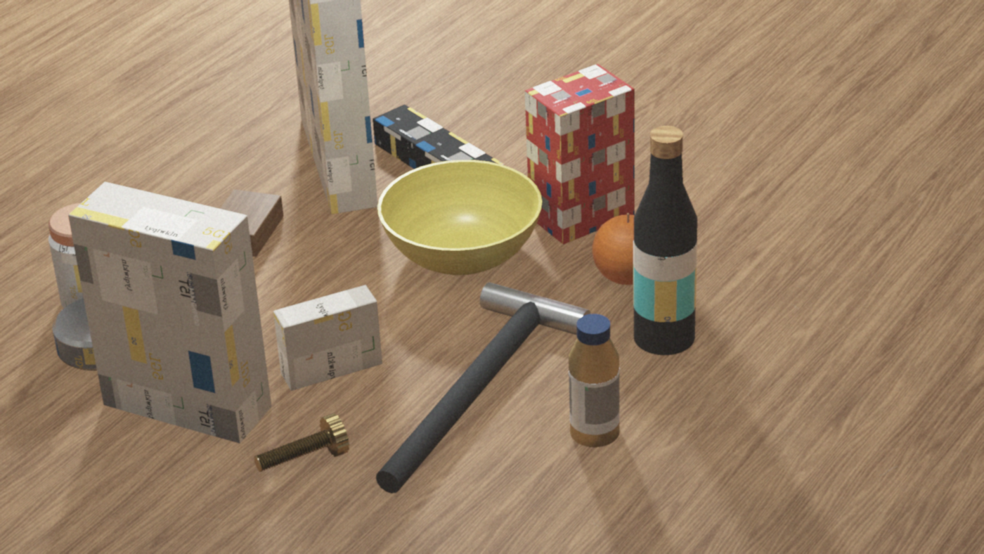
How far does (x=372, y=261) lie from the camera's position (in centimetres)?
216.0

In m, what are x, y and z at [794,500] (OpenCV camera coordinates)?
(0.266, 0.197, 1.831)

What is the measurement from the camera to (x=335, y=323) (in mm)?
1965

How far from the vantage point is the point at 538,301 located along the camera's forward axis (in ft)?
6.709

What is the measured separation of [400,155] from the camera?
7.585ft

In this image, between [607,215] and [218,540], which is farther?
[607,215]

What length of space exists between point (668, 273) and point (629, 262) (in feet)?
0.383

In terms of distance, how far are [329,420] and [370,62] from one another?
28.67 inches

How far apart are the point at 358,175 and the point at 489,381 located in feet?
1.146

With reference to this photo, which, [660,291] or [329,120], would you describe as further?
[329,120]

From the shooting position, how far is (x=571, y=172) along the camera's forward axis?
212.6cm

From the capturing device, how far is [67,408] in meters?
1.978

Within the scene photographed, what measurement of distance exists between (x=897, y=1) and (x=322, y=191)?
792 millimetres

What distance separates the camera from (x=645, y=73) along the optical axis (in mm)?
2456

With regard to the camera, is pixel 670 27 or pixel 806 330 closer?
pixel 806 330

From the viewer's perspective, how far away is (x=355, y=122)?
2.177 m

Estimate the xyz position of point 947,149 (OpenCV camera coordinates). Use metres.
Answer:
(0.501, -0.141, 2.293)
